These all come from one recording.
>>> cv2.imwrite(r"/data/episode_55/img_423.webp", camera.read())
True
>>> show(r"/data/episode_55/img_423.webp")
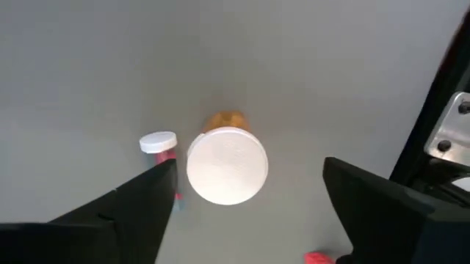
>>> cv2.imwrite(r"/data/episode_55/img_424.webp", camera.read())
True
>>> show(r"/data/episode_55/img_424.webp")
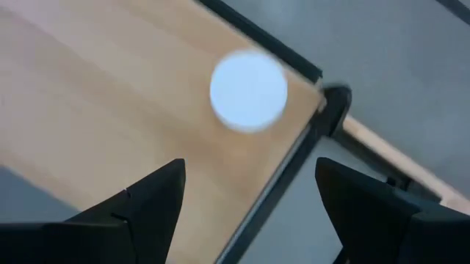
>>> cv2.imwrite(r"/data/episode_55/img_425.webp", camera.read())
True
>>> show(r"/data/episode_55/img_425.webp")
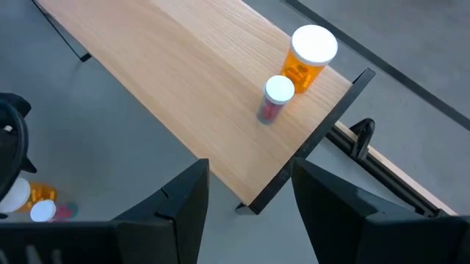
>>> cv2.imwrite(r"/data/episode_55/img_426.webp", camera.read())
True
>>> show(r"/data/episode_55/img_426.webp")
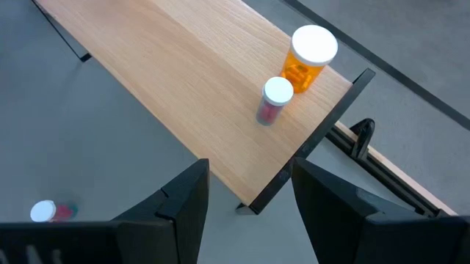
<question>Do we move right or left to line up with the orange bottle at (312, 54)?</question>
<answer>right</answer>
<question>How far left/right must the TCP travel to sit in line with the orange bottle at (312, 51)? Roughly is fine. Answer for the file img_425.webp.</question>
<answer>6 cm to the right</answer>
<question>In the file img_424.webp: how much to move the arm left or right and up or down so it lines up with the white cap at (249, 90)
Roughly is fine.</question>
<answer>0 cm to the left, then 3 cm up</answer>
